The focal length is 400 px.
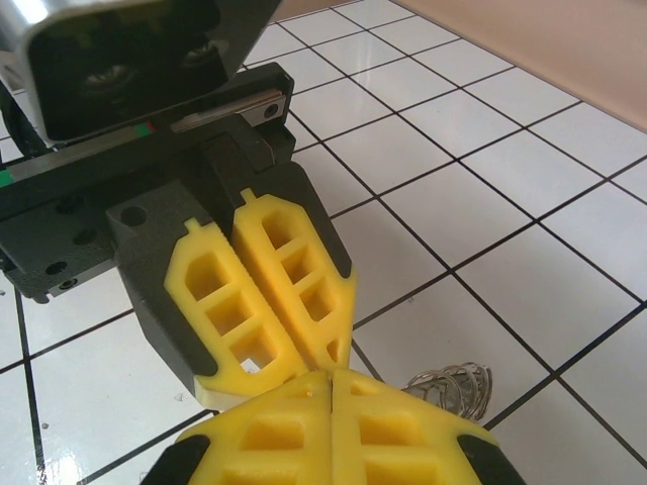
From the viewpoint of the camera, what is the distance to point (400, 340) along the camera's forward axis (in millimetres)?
279

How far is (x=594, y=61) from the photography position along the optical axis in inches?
18.33

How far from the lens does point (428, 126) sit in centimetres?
43.8

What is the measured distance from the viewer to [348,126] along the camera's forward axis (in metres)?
0.440

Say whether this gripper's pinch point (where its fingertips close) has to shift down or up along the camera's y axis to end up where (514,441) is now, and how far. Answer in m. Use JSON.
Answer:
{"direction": "down", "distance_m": 0.082}

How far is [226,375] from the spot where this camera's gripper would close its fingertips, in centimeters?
2.6

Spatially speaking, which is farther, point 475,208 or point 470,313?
point 475,208

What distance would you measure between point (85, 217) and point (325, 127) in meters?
0.362

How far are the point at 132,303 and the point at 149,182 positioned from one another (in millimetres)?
33

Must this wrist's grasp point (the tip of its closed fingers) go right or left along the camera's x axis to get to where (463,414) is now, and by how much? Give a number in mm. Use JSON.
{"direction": "right", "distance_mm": 84}

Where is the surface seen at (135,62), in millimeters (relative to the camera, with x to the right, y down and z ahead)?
(-36, -35, 75)

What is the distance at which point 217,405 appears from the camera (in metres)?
0.101

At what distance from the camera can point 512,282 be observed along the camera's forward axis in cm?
30.8

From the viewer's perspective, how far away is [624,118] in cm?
44.2

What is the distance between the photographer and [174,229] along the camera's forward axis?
10.4cm

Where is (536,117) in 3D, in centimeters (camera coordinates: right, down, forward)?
(23.9, -14.5, 44.4)

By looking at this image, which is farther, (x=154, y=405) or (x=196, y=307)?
(x=154, y=405)

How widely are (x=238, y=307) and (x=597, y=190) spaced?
388mm

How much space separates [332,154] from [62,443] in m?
0.323

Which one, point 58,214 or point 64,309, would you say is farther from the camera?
point 64,309

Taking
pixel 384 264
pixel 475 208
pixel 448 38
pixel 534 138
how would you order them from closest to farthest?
pixel 384 264 → pixel 475 208 → pixel 534 138 → pixel 448 38

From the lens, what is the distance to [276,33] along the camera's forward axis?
59.4 cm

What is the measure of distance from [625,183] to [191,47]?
42.9 cm

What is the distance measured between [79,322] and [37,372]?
40mm

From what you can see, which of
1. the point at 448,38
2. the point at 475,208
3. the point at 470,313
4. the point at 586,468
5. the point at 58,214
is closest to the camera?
the point at 58,214

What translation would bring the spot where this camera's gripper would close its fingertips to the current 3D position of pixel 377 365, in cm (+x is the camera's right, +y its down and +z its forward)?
(3.4, 4.5, 17.5)

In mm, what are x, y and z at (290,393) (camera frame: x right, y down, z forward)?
(-6, 29, 79)
